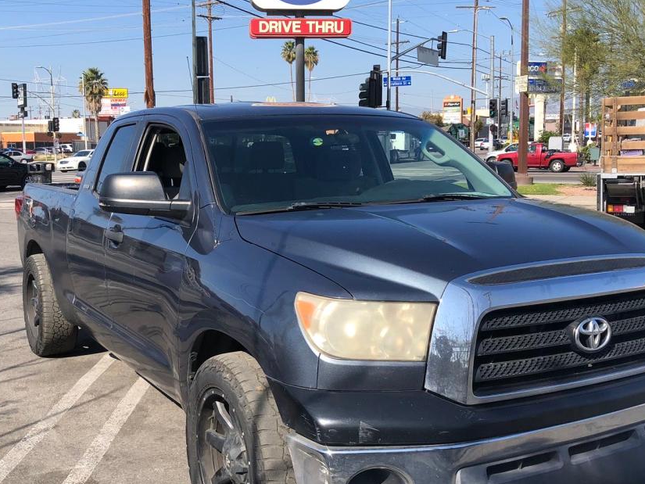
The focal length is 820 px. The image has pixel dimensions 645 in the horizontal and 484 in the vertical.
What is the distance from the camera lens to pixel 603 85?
76.4 ft

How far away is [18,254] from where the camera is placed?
12.7 metres

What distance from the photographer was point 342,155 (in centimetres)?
428

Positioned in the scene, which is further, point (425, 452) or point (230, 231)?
point (230, 231)

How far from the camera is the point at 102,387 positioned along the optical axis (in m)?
5.64

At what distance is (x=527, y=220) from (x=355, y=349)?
1.16 meters

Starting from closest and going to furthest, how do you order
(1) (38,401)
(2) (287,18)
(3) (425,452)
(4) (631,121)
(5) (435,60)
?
(3) (425,452), (1) (38,401), (4) (631,121), (2) (287,18), (5) (435,60)

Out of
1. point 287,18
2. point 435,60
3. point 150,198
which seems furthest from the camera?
point 435,60

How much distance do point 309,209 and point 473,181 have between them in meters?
1.12

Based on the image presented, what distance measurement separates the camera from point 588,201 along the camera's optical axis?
20.9 m

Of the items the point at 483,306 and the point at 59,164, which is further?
the point at 59,164

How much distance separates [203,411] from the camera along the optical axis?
3.39 meters

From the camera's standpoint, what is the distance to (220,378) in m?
3.11

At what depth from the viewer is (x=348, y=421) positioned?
264cm

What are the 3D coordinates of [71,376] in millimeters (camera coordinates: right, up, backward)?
(-1825, -978, -5904)

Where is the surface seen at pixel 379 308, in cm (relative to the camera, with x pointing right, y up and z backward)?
(19, -22, -274)

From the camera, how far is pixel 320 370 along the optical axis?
2.70m

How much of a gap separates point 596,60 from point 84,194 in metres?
20.5

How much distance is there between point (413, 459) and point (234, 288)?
38.5 inches

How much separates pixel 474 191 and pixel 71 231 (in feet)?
8.60

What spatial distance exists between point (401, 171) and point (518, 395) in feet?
6.26

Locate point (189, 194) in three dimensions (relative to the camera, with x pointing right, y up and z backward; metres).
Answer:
(-0.63, 0.23, -3.89)

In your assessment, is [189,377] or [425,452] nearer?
[425,452]
